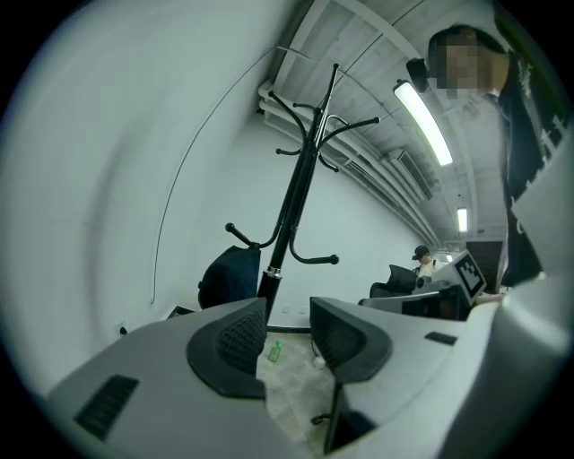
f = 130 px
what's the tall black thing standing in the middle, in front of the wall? It's a black coat rack with curved hooks.
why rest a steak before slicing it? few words So it keeps its juices
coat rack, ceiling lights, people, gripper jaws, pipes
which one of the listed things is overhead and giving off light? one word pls Lights
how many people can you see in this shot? There are two people in view.
When you look at this photo, can you tell me which of the two, the point at x=282, y=218 or the bag at x=229, y=277, is positioned farther away from the camera that took it? Answer in a sentence. The point at x=282, y=218, it's more distant.
